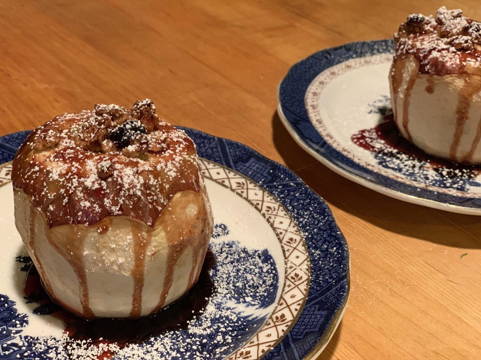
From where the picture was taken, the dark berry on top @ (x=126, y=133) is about 31.1 cm away.
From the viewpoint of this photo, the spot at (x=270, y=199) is 38.6 cm away.
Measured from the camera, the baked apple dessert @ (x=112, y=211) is 30.0 cm away.
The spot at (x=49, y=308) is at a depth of 32.9 cm.
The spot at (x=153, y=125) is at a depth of 32.9 cm.
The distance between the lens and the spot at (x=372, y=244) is 39.3 cm.
